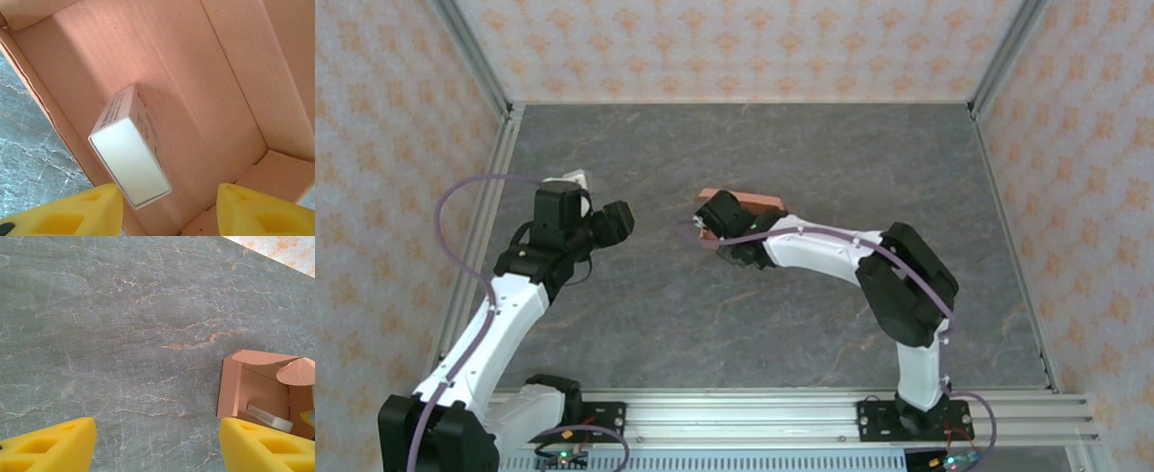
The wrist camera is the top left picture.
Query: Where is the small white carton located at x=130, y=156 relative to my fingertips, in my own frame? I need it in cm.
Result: 1.3 left, 1.9 up, 0.2 back
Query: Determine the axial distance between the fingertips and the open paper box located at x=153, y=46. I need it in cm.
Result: 7.4
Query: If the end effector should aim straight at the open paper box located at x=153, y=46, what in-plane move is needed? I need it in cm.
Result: 0.9 left, 3.4 up
